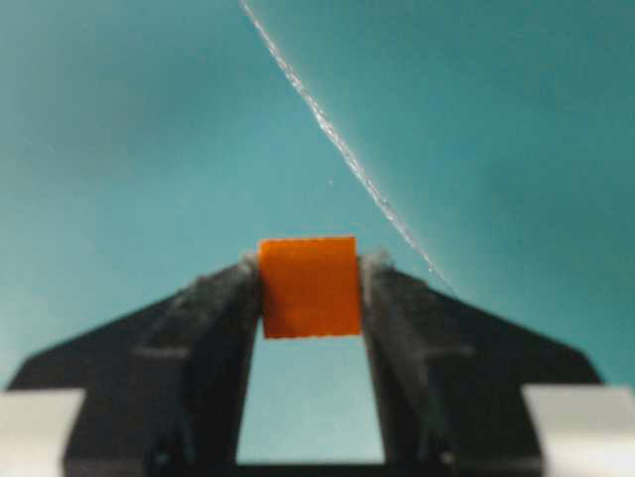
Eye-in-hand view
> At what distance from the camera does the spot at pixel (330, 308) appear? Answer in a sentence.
The spot at pixel (330, 308) has a depth from the camera of 15.3cm.
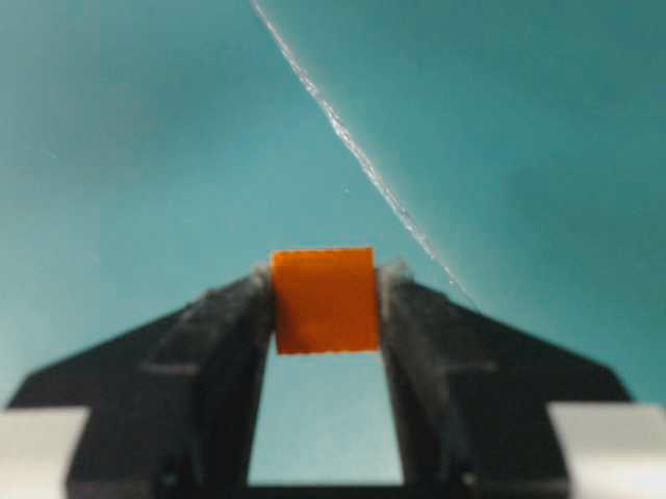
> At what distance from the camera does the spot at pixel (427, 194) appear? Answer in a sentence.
The spot at pixel (427, 194) has a depth from the camera of 33.4cm.
